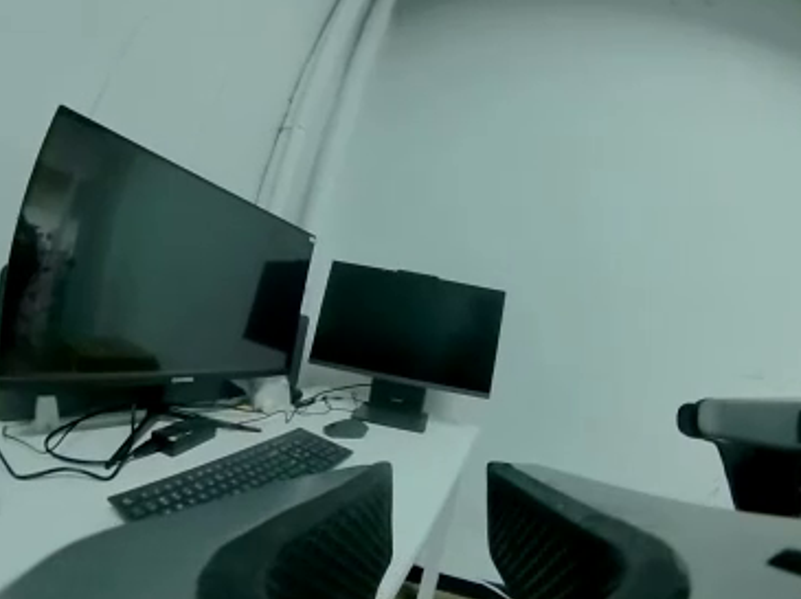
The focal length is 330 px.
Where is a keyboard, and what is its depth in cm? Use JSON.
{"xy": [297, 453], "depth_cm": 54.4}
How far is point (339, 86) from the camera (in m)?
1.13
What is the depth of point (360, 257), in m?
1.29
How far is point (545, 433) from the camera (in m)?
1.10
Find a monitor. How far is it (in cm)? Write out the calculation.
Location: (420, 332)
Opposite edges: (317, 332), (495, 368)
Apparent span = √((495 − 317)² + (368 − 332)²) = 182 px
Real span ≈ 53.4 cm
Distance = focal length × real span ÷ apparent span = 330 × 53.4 ÷ 182 = 96.8 cm
